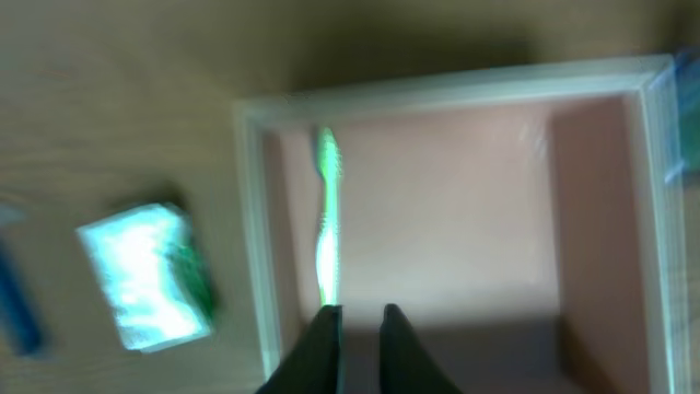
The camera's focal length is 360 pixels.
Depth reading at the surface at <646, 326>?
~6.9 inches

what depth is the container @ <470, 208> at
~10.0 inches

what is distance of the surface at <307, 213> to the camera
~10.0 inches

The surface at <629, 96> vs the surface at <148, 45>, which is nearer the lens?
the surface at <629, 96>

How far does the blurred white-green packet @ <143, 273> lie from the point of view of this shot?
~8.9 inches

